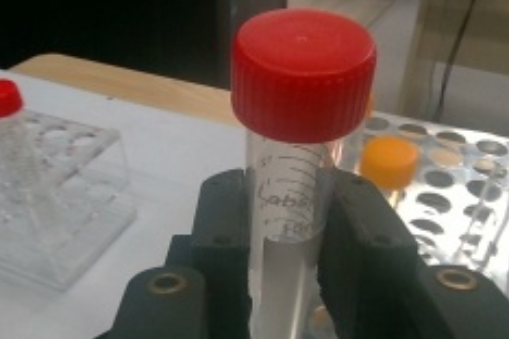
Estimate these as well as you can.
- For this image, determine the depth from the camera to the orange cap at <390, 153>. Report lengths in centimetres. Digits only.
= 17.7
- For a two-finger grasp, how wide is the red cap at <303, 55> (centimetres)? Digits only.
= 1.9
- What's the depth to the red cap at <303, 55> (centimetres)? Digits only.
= 6.1
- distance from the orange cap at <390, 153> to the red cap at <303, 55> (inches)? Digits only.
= 4.9
